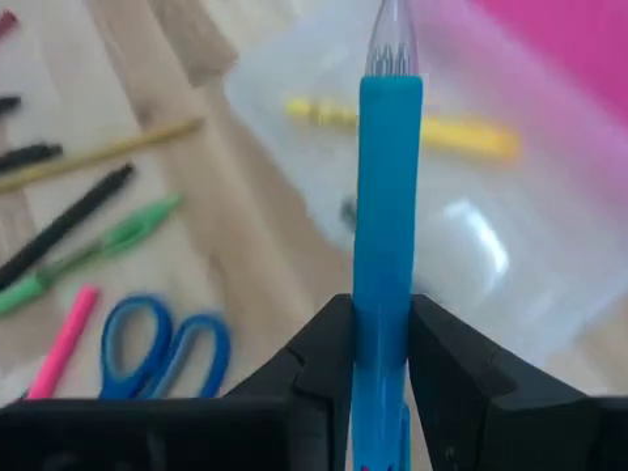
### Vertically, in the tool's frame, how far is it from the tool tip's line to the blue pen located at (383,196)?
Nudge it 0.032 m up.

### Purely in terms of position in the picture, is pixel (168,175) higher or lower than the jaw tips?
In the picture, pixel (168,175) appears higher than the jaw tips.

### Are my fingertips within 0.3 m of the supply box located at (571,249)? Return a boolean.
true

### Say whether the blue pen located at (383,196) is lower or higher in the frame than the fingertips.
In the frame, the blue pen located at (383,196) appears higher than the fingertips.

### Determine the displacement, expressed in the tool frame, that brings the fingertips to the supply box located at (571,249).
The gripper should go 0.109 m right, 0.025 m down and 0.105 m forward.

